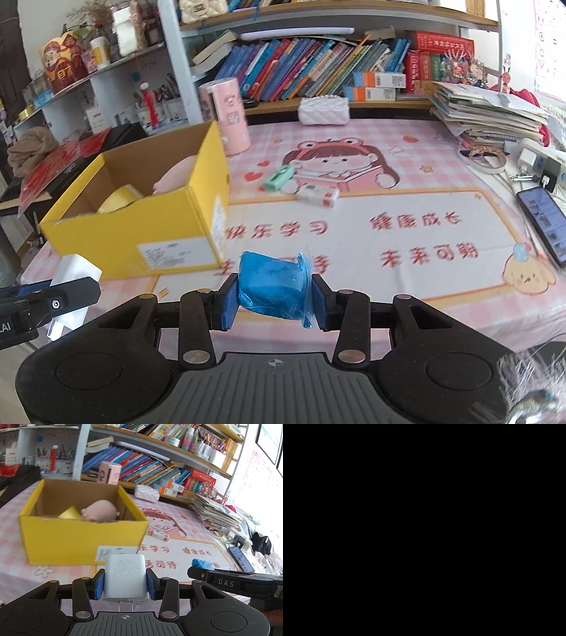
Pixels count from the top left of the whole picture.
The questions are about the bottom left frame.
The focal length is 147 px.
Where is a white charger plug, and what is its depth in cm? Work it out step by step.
Location: (125, 575)
Opposite edges: (125, 553), (126, 604)
Apparent span = √((126 − 125)² + (604 − 553)²) = 51 px
True span ≈ 4.7 cm
Depth = focal length × true span ÷ apparent span = 147 × 4.7 ÷ 51 = 13.5 cm
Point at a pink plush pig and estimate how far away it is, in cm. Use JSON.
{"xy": [99, 510], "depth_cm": 38.5}
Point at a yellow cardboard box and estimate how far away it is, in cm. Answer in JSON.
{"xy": [79, 538], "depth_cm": 25.5}
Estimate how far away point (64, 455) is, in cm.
76.4
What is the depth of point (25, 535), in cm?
21.2
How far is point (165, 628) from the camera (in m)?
0.05
